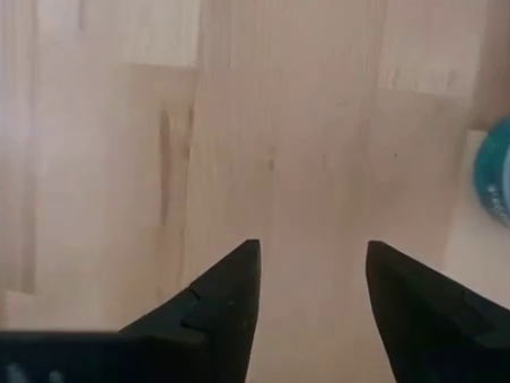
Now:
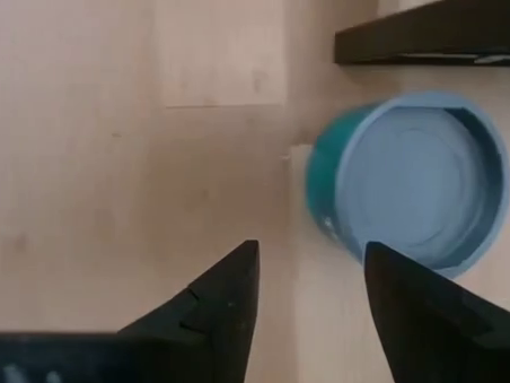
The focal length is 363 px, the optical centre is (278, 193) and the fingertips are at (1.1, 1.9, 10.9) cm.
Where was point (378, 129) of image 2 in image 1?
out of view
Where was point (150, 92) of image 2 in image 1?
[371, 74]
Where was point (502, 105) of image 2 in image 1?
out of view
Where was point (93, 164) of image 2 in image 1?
[324, 121]
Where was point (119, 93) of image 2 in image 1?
[350, 74]
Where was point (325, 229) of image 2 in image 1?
[489, 203]
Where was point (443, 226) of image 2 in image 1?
out of view
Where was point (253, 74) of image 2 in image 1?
[449, 72]
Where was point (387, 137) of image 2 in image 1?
out of view
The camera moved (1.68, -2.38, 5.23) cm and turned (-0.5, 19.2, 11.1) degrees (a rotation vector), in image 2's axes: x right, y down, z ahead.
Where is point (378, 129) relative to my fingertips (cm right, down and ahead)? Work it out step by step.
Match in image 1: out of view, so can't triangulate
Estimated depth ≈ 12.0 cm
Right of the camera = (x - centre x) · depth / focal length = (378 - 278) · 12.0 / 363 = 3.3 cm
Down from the camera = (y - centre y) · depth / focal length = (129 - 193) · 12.0 / 363 = -2.1 cm
From the fingertips = (right, down, depth) - fingertips = (3.3, -2.1, 12.0) - (1.1, 1.9, 10.9) = (2.2, -4.0, 1.1) cm
If I closed now, would that point be between the fingertips? no
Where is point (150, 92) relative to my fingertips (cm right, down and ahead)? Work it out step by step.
Match in image 1: (371, 74)
Lens distortion: small
Without the rotation = (371, 74) rotated by (0.5, -19.2, -11.1) degrees = (224, 69)
Parallax in x = 224 - 150 = 74 px
Pixels from centre = 224 - 278 = -54 px
Depth = (focal length · move right - pixels from centre · move ahead) / parallax = (363 · 1.68 - (-54) · 5.23) / 74 = (609.84 - (-282.42)) / 74 = 892.26 / 74 = 12.1 cm
Right of the camera = (x - centre x) · depth / focal length = (150 - 278) · 12.1 / 363 = -4.3 cm
Down from the camera = (y - centre y) · depth / focal length = (92 - 193) · 12.1 / 363 = -3.4 cm
From the fingertips = (right, down, depth) - fingertips = (-4.3, -3.4, 12.1) - (1.1, 1.9, 10.9) = (-5.4, -5.3, 1.2) cm
If I closed now, would that point be between the fingertips? no
